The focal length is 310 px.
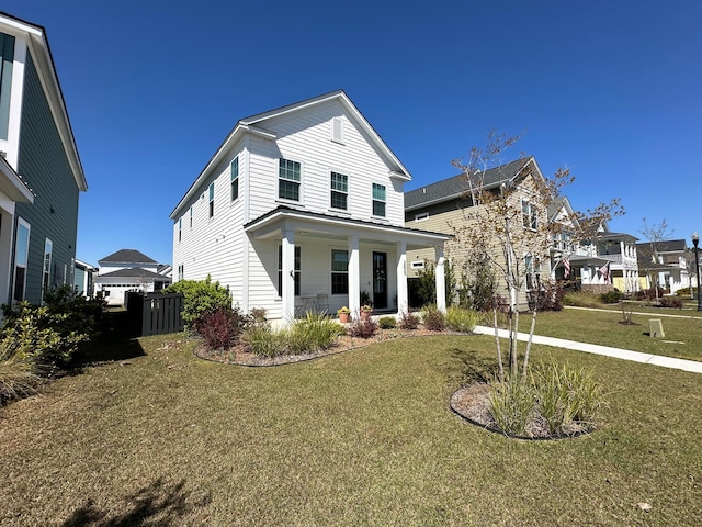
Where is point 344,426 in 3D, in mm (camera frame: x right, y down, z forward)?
(-74, 2011, 3838)

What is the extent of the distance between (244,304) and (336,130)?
829cm

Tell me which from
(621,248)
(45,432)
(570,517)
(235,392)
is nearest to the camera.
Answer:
(570,517)

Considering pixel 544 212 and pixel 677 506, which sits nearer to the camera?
pixel 677 506

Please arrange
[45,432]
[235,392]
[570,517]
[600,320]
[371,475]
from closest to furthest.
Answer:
1. [570,517]
2. [371,475]
3. [45,432]
4. [235,392]
5. [600,320]

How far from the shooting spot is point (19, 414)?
4.06 m

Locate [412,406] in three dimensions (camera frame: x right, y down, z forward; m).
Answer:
(0.88, 2.03, 4.42)

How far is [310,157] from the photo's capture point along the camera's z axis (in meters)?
12.6

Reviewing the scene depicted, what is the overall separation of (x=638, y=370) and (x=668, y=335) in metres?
5.91

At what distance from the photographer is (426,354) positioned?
7.21 meters

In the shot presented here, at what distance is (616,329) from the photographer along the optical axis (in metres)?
11.0

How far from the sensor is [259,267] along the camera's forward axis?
11.1 meters

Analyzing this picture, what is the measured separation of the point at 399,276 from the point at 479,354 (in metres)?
5.07

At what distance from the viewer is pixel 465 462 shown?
10.1ft

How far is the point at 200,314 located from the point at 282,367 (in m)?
4.84

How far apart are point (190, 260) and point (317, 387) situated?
602 inches

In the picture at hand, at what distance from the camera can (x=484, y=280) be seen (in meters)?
16.5

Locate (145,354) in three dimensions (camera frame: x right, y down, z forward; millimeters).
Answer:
(-4984, 2193, 7531)

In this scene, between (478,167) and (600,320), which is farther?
(600,320)

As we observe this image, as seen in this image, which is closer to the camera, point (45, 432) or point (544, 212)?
point (45, 432)

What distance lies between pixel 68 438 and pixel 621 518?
211 inches

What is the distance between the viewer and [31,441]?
11.2ft

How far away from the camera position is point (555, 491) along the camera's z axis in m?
2.65
